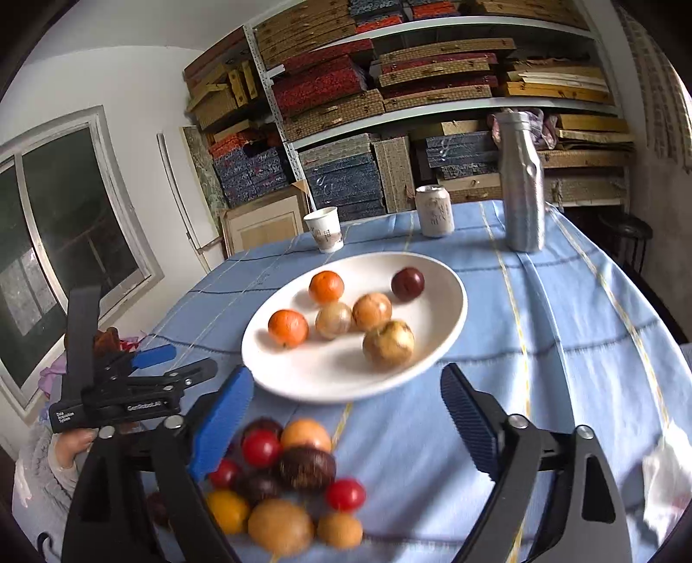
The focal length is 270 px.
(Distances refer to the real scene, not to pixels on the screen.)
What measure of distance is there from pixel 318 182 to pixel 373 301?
49.38 inches

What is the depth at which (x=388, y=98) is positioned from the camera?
992mm

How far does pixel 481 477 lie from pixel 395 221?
53.0cm

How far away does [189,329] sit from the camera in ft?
1.439

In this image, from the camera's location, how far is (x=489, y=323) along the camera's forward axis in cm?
24.8

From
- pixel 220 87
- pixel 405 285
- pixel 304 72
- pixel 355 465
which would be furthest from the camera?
pixel 220 87

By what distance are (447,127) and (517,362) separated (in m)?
1.237

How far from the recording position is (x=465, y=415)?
0.085m

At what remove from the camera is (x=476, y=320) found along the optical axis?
259mm

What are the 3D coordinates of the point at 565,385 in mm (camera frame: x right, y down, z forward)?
(169, 70, 147)

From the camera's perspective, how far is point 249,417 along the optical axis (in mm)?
235

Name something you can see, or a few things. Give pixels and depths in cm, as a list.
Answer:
- top-lying orange fruit (306, 435): 17.6 cm

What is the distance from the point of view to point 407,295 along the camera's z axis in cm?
29.9

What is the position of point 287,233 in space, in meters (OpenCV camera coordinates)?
(-0.332, -0.338, 1.415)

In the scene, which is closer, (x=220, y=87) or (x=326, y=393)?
(x=326, y=393)

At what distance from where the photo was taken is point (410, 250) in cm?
44.8

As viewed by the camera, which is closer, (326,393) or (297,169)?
(326,393)

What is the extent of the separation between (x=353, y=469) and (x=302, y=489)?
0.041 metres
